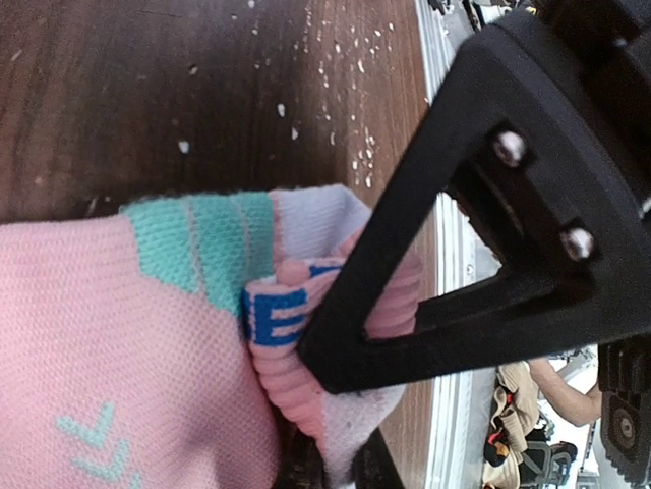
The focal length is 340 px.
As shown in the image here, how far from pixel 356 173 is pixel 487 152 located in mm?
93

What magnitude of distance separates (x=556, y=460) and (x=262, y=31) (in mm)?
2673

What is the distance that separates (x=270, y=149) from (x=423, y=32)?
26.7 centimetres

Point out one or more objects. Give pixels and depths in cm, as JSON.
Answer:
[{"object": "pink sock", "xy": [112, 336], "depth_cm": 5.6}]

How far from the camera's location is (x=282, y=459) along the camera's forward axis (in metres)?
0.071

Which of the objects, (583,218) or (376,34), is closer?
(583,218)

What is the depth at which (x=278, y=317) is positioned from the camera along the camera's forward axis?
0.073m

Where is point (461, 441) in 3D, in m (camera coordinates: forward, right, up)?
(0.303, 0.132, -0.193)

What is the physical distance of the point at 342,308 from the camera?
70 mm

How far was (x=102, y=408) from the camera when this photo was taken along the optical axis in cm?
5.2

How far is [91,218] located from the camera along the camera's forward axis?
5.6cm

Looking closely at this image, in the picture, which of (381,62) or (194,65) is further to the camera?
(381,62)

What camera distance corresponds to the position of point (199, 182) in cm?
8.0

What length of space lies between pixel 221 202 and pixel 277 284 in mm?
23

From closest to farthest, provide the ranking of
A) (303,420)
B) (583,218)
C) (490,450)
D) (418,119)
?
(583,218) → (303,420) → (418,119) → (490,450)

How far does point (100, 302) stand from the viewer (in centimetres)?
5.4

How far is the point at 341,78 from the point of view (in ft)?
0.457

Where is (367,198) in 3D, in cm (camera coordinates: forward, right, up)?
(15.4, 1.5, 2.6)
